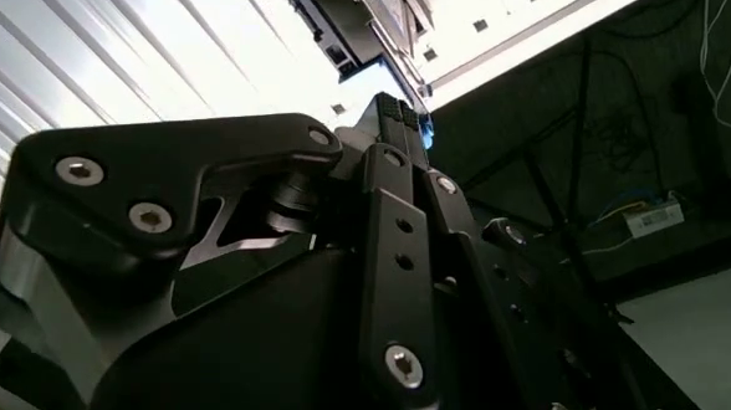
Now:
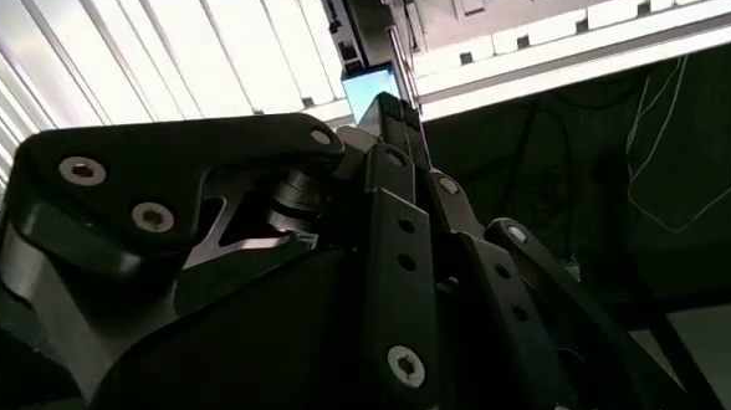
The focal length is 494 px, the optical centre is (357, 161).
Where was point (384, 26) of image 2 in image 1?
[365, 22]
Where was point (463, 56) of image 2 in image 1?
[477, 24]
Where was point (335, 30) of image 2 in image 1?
[319, 38]
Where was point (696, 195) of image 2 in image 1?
out of view
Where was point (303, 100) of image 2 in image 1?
[333, 107]
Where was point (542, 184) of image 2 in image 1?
[616, 127]
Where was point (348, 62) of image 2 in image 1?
[341, 65]
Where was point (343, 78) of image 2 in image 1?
[340, 81]
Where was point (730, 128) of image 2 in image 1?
out of view
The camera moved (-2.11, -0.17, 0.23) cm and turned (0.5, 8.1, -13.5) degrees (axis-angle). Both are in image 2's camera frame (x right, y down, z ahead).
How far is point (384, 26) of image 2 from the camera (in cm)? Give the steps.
In image 1: (365, 22)
Lens distortion: small
Without the rotation = (365, 22) rotated by (-0.5, -8.1, 13.5) degrees = (327, 24)
Disparity in x = 327 − 384 = -57 px
Pixels from centre = 327 − 357 = -30 px
Depth = (focal length × move right − pixels from centre × move ahead) ÷ disparity = (494 × (-2.11) − (-30) × 0.23) ÷ (-57) = (-1042.34 − (-6.9)) ÷ (-57) = -1035.44 ÷ (-57) = 18.2 cm
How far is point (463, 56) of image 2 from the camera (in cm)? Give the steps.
In image 1: (477, 24)
Lens distortion: small
Without the rotation = (477, 24) rotated by (-0.5, -8.1, 13.5) degrees = (433, 55)
Disparity in x = 433 − 463 = -30 px
Pixels from centre = 433 − 357 = 76 px
Depth = (focal length × move right − pixels from centre × move ahead) ÷ disparity = (494 × (-2.11) − 76 × 0.23) ÷ (-30) = (-1042.34 − 17.48) ÷ (-30) = -1059.82 ÷ (-30) = 35.3 cm
